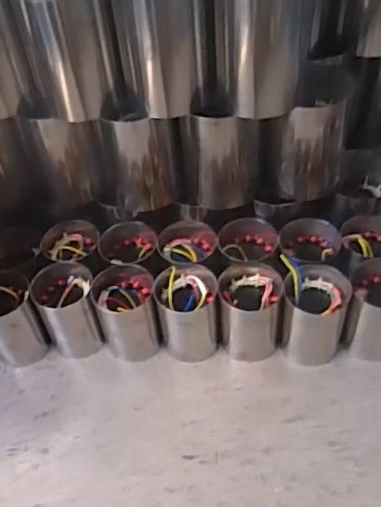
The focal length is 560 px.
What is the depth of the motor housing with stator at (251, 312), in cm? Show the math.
Opposite edges: (251, 262), (251, 361)
Real span ≈ 14.9 cm
Span in pixels = 361 − 262 = 99 px
Distance = focal length × real span ÷ span in pixels = 560 × 14.9 ÷ 99 = 84.3 cm
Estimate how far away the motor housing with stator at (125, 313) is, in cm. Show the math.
Opposite edges: (120, 265), (130, 361)
Real span ≈ 14.9 cm
Span in pixels = √((130 − 120)² + (361 − 265)²) = 97 px
Distance = focal length × real span ÷ span in pixels = 560 × 14.9 ÷ 97 = 86.0 cm
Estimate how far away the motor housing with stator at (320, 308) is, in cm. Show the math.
Opposite edges: (319, 264), (313, 366)
Real span ≈ 14.9 cm
Span in pixels = √((319 − 313)² + (366 − 264)²) = 102 px
Distance = focal length × real span ÷ span in pixels = 560 × 14.9 ÷ 102 = 81.8 cm
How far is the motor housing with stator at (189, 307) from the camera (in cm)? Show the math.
Opposite edges: (186, 264), (186, 362)
Real span ≈ 14.8 cm
Span in pixels = 362 − 264 = 98 px
Distance = focal length × real span ÷ span in pixels = 560 × 14.8 ÷ 98 = 84.6 cm
